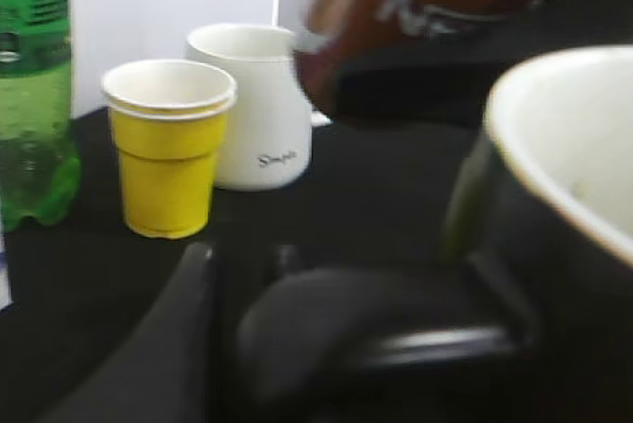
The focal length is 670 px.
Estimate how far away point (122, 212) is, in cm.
40.0
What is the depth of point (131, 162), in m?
0.361
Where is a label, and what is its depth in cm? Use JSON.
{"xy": [10, 11], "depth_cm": 32.7}
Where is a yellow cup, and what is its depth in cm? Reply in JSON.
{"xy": [170, 107], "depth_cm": 34.0}
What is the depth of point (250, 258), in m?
0.363
